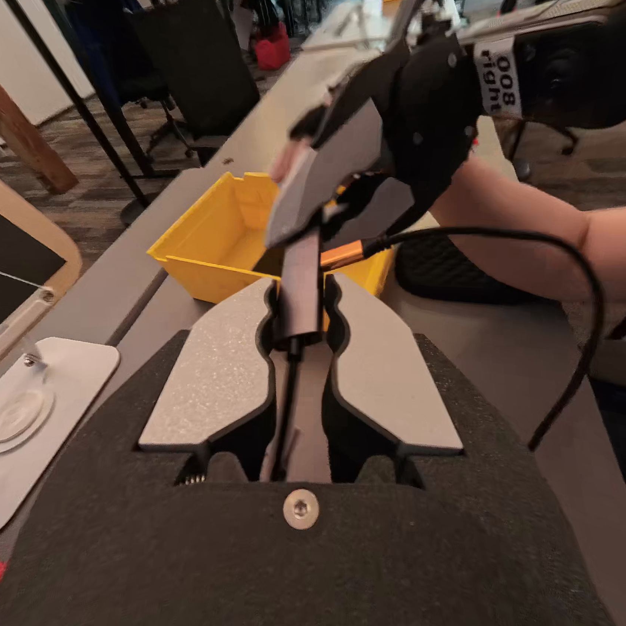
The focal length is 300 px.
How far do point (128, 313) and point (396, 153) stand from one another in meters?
0.463

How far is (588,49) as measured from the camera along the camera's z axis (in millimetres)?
109

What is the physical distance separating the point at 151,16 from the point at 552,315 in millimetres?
1511

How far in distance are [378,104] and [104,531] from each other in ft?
0.618

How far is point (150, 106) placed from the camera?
11.939 feet

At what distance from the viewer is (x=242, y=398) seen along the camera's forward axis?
73 mm

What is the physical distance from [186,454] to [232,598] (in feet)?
0.087

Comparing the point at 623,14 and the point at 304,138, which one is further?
the point at 304,138

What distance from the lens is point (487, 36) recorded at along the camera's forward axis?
0.474 ft

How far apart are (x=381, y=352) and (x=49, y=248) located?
1.293ft

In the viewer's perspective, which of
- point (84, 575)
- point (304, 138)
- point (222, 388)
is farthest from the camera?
point (304, 138)

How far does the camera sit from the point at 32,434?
1.169 ft

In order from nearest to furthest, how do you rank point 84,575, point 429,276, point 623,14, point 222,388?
point 84,575, point 222,388, point 623,14, point 429,276

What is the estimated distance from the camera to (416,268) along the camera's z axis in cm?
42.2

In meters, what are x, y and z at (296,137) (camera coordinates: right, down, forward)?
(-0.010, -0.106, 0.176)

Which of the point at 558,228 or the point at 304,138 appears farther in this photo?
the point at 558,228

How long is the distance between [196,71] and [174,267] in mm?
1212

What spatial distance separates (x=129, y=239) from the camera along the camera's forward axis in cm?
60.0

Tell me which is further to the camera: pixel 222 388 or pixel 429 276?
pixel 429 276

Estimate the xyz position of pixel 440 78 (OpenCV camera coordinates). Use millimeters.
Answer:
(68, -127, 157)

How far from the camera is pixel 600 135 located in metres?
1.843

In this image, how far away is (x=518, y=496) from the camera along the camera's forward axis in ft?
0.190

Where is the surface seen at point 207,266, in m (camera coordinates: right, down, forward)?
(-0.132, -0.058, 0.365)
